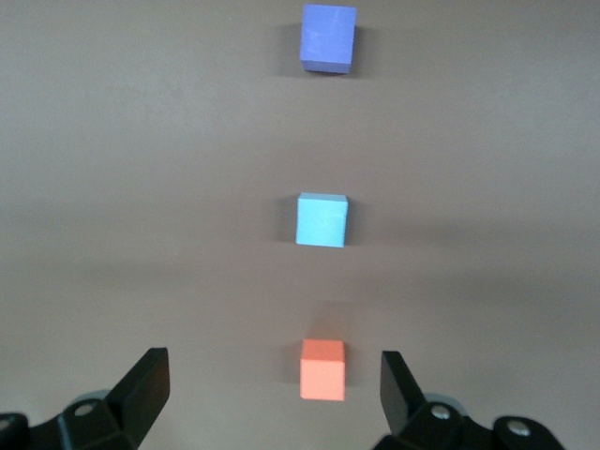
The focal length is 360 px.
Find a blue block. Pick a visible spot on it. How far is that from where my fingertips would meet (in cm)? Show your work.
Where the fingertips would meet: at (278, 358), depth ≈ 16.4 cm
Blue block: at (328, 25), depth ≈ 41.5 cm
Ahead = object depth - fingertip depth = 41.5 - 16.4 = 25.1 cm
Right of the fingertips ≈ 4.1 cm
Down from the fingertips ≈ -29.1 cm
Straight-line distance = sqrt(ahead^2 + right^2 + down^2) = sqrt(25.1^2 + 4.1^2 + (-29.1)^2) = 38.6 cm
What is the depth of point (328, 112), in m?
0.49
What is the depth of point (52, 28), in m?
0.49
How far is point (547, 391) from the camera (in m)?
0.56
